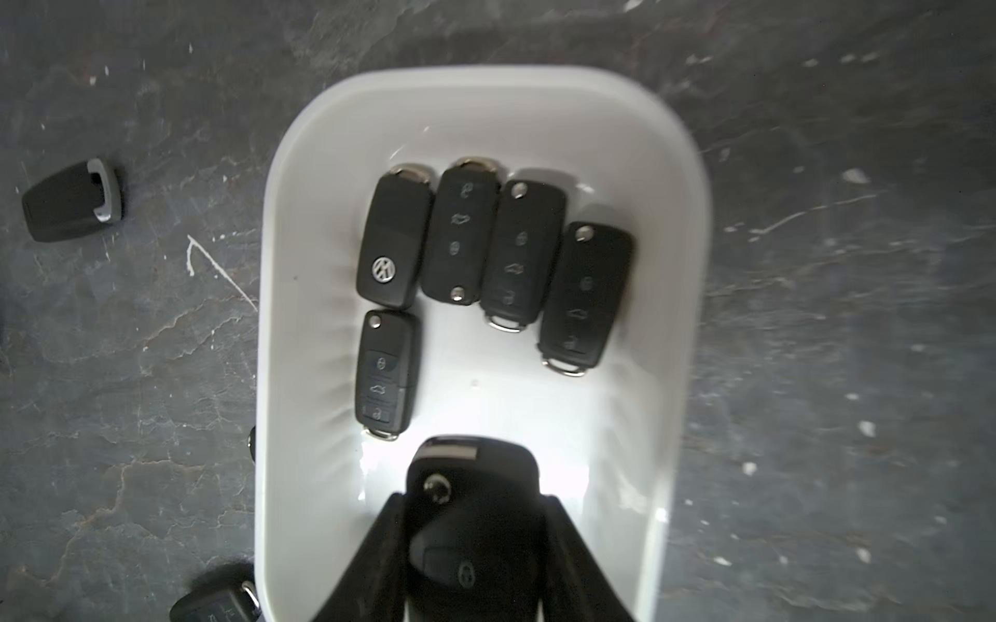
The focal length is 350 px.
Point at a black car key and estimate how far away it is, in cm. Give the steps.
Position in the image: (593, 266)
Edge pixels: (550, 289), (617, 309)
Size in pixels = sqrt((617 - 550)**2 + (309 - 289)**2) = 70 px
Real size ~ 3.2 cm
Depth = focal length * real size / size in pixels = 350 * 3.2 / 70 = 16.0 cm
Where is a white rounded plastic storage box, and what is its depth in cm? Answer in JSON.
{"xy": [568, 126], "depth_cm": 13.0}
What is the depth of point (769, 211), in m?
0.162
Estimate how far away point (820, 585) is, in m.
0.170
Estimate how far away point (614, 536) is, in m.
0.160
